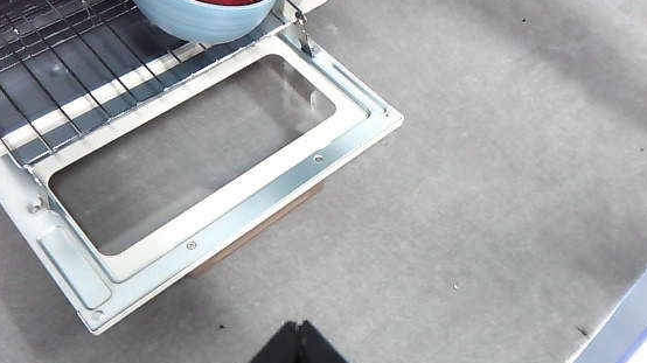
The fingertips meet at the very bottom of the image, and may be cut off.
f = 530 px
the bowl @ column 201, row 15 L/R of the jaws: left
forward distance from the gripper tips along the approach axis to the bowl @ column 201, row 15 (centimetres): 28.4
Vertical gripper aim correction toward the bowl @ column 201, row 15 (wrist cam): up
